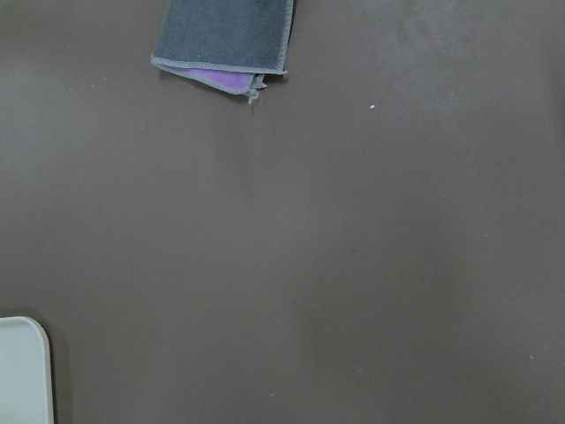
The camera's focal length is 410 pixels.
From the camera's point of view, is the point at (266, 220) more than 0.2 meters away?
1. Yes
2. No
1.
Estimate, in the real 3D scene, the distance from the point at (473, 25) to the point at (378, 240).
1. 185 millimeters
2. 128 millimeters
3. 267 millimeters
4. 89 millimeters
1.
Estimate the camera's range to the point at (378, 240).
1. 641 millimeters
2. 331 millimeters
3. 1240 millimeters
2.
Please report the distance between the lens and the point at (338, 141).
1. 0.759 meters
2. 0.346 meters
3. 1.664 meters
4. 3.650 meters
2.
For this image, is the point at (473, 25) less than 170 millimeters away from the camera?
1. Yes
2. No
2.
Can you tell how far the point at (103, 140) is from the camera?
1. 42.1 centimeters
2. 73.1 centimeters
1.
